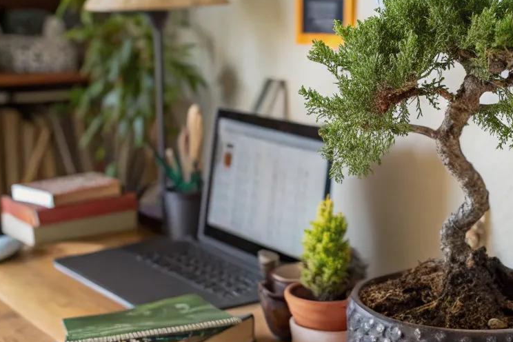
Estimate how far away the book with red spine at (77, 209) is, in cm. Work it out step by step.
Endpoints: (0, 212), (137, 207)
Actual span ≈ 26.4 cm
Span in the image = √((137 − 0)² + (212 − 207)²) = 137 px
Focal length ≈ 940 px
Distance = focal length × actual span / span in the image = 940 × 26.4 / 137 = 181.1 cm
